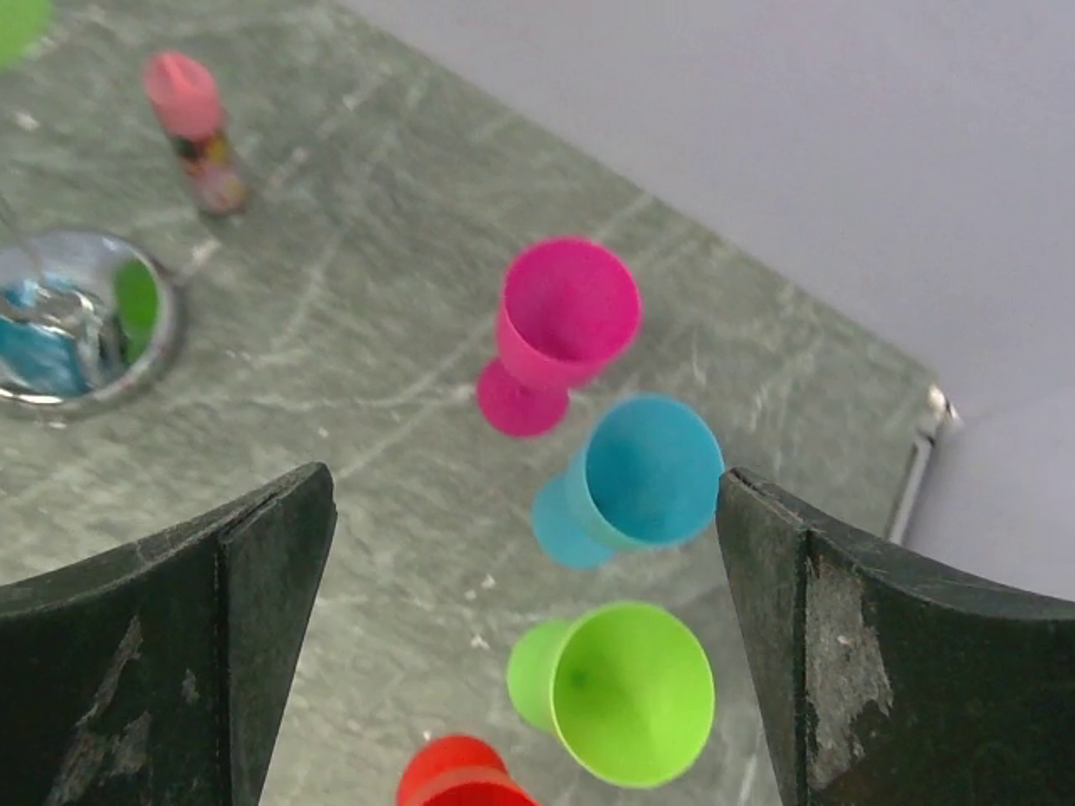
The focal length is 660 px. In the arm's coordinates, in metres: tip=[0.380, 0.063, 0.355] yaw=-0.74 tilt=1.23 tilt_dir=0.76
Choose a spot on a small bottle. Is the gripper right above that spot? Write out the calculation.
Small bottle: pixel (180, 88)
Spot straight below the gripper: (442, 582)
Error right in the image ≈ -0.191 m
Error up in the image ≈ 0.289 m
Image right, in the arm's axes = (cos(yaw), sin(yaw)) = (cos(-0.74), sin(-0.74)) = (0.738, -0.674)
Image up, in the arm's axes = (-sin(yaw), cos(yaw)) = (0.674, 0.738)
Move = error right · image right + error up · image up = -0.191 · (0.738, -0.674) + 0.289 · (0.674, 0.738) = (0.054, 0.342) m
Target = tip + move = (0.380, 0.063) + (0.054, 0.342) = (0.434, 0.405) m
Distance to move = √(0.054² + 0.342²) = 0.346 m
Lined up (within 0.02 m)? 0.346 ≥ 0.02, so no
